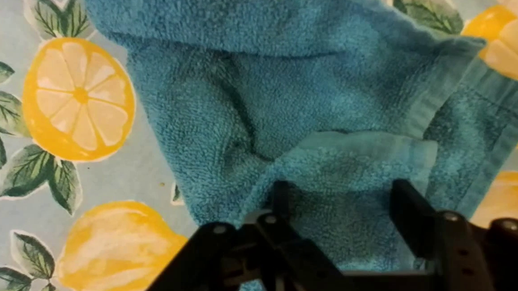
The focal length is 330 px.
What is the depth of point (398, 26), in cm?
16.3
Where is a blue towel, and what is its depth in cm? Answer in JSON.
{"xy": [308, 94], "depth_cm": 17.9}
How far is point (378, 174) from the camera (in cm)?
15.9
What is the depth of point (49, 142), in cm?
21.0
